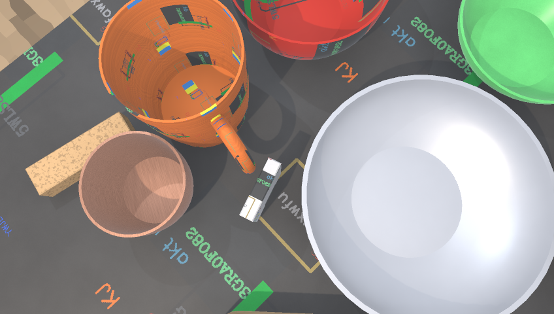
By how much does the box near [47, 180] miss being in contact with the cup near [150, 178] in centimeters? 0.9
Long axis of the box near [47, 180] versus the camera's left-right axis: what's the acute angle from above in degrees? 34
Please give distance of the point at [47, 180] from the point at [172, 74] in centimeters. 13.1
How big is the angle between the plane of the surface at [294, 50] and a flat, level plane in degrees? 87
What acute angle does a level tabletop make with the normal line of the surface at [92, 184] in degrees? 2
